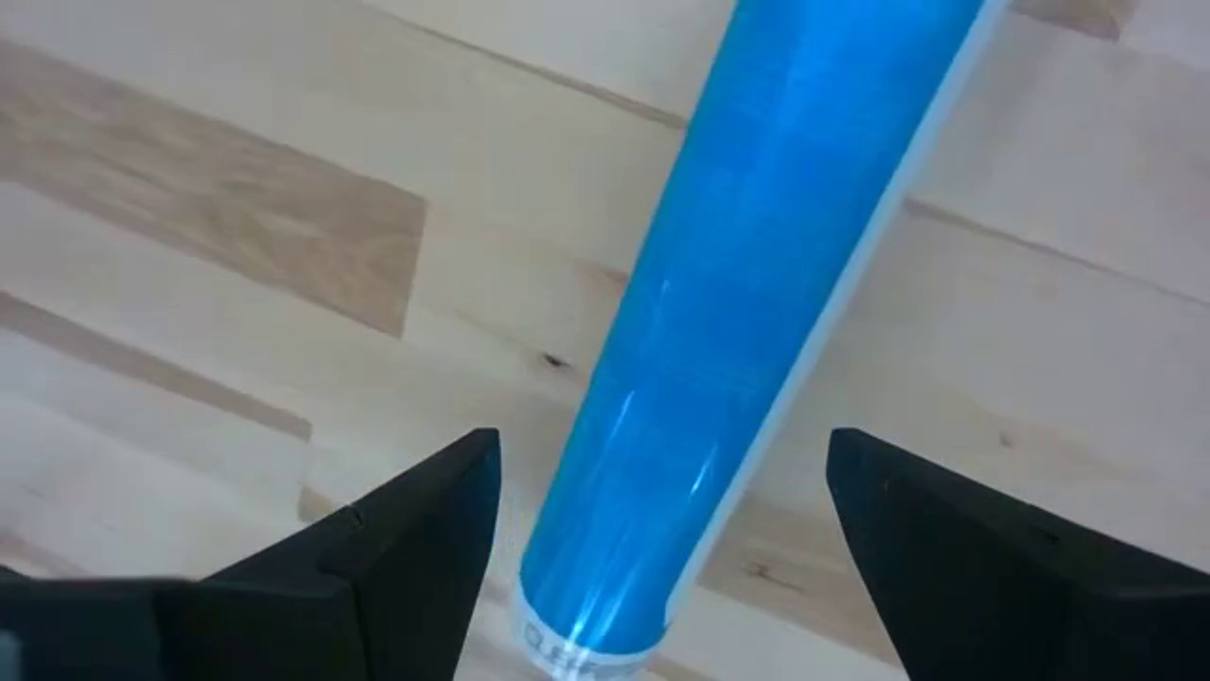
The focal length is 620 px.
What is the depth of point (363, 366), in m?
0.201
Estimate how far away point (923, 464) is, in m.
0.088
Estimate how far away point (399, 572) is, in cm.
6.7
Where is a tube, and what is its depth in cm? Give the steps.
Pixel: (757, 284)
Opposite edges: (636, 263), (816, 360)
Apparent size = sqrt((816 - 636)^2 + (360 - 263)^2) = 204 px
Real size: about 4.5 cm
Depth = focal length * real size / apparent size = 620 * 4.5 / 204 = 13.7 cm
